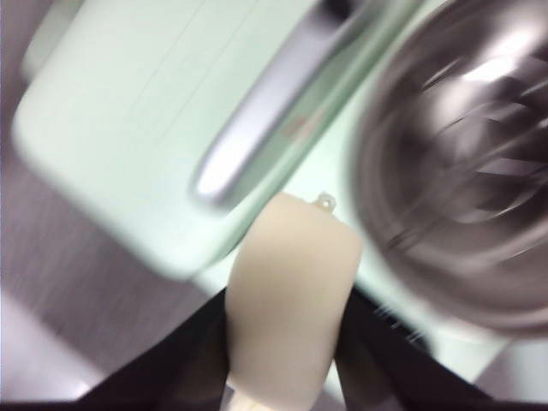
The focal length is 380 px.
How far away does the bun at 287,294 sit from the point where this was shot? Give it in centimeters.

10 cm.

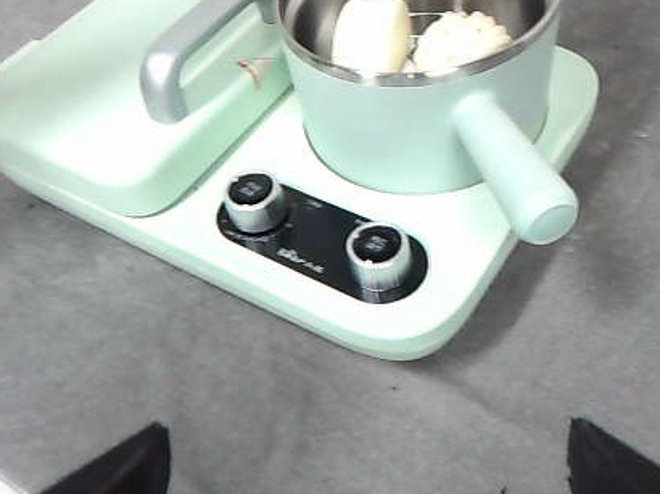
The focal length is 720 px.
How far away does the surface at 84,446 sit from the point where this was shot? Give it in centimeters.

41 cm.

